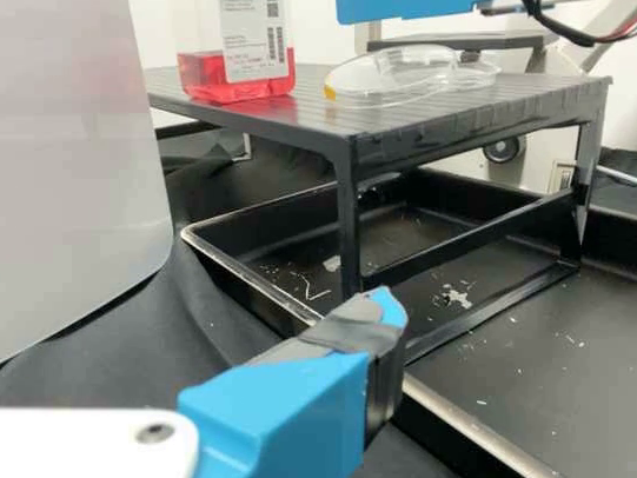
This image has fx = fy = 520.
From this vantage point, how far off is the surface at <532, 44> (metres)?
0.558

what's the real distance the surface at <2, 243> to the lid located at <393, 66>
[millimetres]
284

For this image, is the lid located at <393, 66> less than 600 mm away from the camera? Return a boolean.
True

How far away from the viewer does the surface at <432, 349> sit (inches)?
13.9

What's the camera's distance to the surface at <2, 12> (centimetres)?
32.0

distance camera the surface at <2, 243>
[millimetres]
345

